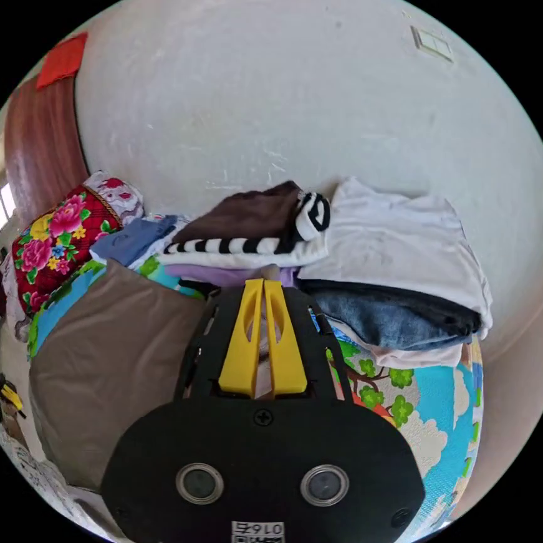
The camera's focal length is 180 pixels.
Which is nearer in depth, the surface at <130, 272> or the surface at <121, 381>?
Should be the surface at <121, 381>.

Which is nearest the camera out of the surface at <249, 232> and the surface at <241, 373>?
the surface at <241, 373>

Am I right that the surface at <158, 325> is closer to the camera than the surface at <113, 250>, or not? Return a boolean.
true

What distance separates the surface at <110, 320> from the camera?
Roughly 32.5 cm.

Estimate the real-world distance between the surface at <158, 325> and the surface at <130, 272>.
The distance is about 25.4 cm.

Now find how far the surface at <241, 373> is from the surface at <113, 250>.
Somewhere around 77.2 cm.

